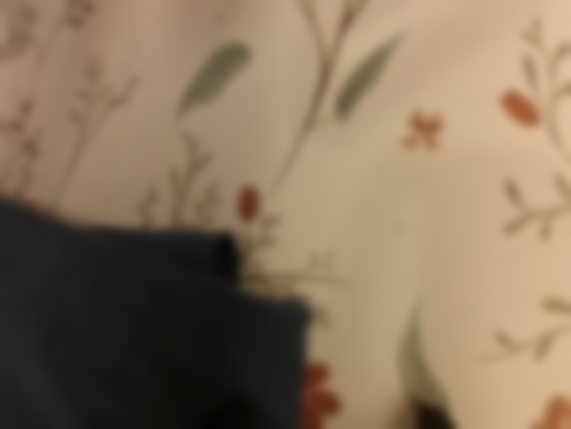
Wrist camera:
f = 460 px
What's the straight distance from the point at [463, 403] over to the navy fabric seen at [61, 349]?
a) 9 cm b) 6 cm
a) 9 cm
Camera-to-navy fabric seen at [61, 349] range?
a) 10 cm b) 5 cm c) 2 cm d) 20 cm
a) 10 cm
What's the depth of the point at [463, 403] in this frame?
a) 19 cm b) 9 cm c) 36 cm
b) 9 cm
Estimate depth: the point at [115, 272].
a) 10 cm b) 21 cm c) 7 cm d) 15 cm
a) 10 cm
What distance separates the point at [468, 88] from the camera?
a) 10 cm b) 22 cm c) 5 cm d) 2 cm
a) 10 cm
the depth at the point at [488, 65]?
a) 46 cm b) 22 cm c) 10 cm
c) 10 cm
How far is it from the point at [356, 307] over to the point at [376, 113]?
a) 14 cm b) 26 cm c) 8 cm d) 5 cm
d) 5 cm
